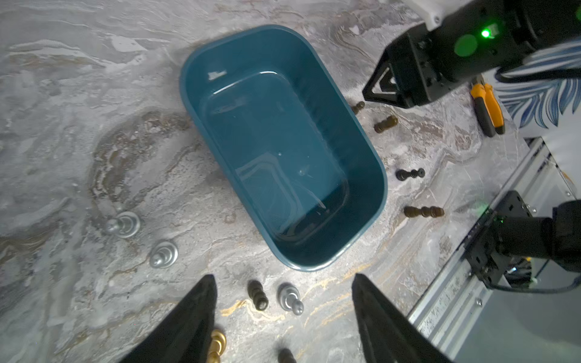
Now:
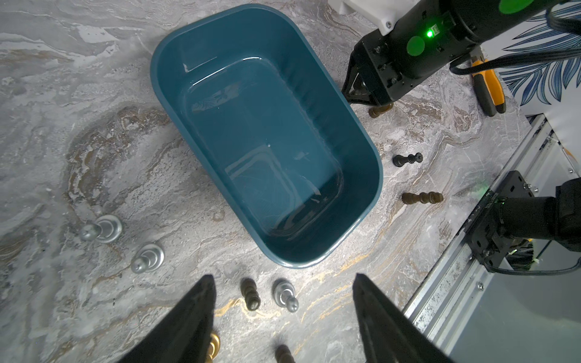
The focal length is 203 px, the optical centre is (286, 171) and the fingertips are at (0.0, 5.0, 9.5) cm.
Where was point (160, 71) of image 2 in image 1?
[188, 81]
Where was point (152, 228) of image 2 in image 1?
[168, 226]
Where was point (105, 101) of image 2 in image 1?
[131, 105]
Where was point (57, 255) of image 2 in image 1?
[78, 247]
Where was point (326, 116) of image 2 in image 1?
[335, 128]
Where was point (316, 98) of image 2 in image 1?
[325, 111]
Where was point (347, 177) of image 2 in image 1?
[352, 187]
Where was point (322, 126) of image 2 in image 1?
[330, 138]
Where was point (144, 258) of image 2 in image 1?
[161, 254]
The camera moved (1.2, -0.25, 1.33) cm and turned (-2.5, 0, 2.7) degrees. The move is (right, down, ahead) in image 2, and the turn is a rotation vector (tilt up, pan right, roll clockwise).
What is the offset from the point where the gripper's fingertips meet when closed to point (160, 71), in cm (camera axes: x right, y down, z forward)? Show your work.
In image 1: (188, 81)
Lens distortion: small
With the camera's turn undone = (188, 81) rotated by (2.5, 0, -2.7) degrees = (182, 75)
Parallax in x = 182 − 160 = 22 px
Pixels from centre = 182 − 286 = -104 px
Depth = (focal length × move right − pixels from centre × move ahead) ÷ parallax = (203 × 1.2 − (-104) × 1.33) ÷ 22 = (243.6 − (-138.32)) ÷ 22 = 381.92 ÷ 22 = 17.4 cm
Right of the camera ≈ -10.8 cm
Down from the camera ≈ -8.0 cm
From the fingertips = (right, down, depth) − fingertips = (-10.8, -8.0, 17.4) − (0.0, 5.0, 9.5) = (-10.8, -13.0, 7.9) cm
Is that point where the fingertips would close? no
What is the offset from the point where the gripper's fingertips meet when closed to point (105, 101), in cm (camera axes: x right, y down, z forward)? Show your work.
In image 1: (131, 105)
Lens distortion: small
With the camera's turn undone = (131, 105) rotated by (2.5, 0, -2.7) degrees = (126, 103)
Parallax in x = 126 − 105 = 21 px
Pixels from centre = 126 − 286 = -160 px
Depth = (focal length × move right − pixels from centre × move ahead) ÷ parallax = (203 × 1.2 − (-160) × 1.33) ÷ 21 = (243.6 − (-212.8)) ÷ 21 = 456.4 ÷ 21 = 21.7 cm
Right of the camera ≈ -19.4 cm
Down from the camera ≈ -7.0 cm
From the fingertips = (right, down, depth) − fingertips = (-19.4, -7.0, 21.7) − (0.0, 5.0, 9.5) = (-19.4, -12.0, 12.2) cm
Is that point where the fingertips would close? no
